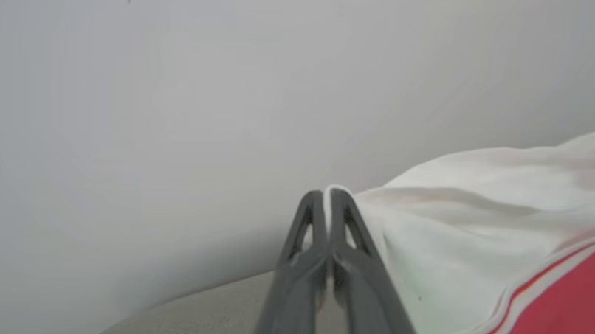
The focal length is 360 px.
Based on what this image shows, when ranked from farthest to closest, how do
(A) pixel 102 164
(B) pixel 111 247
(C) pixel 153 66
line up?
(B) pixel 111 247 > (A) pixel 102 164 > (C) pixel 153 66

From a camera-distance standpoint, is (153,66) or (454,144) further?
(454,144)

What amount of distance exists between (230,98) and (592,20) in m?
0.414

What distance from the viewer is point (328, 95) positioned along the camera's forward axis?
0.406 m

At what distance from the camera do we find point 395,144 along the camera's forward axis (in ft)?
1.553

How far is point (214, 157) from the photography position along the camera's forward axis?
0.462 m

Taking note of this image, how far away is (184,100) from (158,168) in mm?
114

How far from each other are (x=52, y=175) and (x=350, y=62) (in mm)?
373

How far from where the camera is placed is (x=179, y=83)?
1.249 ft

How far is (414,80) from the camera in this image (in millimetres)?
400

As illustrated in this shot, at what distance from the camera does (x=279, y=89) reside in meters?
0.395

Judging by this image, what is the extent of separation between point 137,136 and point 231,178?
0.126 meters

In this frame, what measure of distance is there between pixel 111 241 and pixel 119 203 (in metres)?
0.086

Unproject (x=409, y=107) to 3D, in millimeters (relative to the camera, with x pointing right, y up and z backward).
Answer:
(137, 73, -427)

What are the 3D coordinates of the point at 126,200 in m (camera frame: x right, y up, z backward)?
(-0.224, -0.043, -0.502)

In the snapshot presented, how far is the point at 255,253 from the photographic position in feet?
2.035

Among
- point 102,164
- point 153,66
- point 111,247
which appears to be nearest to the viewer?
point 153,66

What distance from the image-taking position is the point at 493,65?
1.291ft

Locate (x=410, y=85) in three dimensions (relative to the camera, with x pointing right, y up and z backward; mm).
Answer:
(132, 95, -404)

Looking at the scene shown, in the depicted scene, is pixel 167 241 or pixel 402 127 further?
pixel 167 241

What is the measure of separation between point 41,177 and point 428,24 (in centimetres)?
47.2

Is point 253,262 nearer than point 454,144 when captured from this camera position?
No

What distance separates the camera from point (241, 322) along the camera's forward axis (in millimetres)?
467
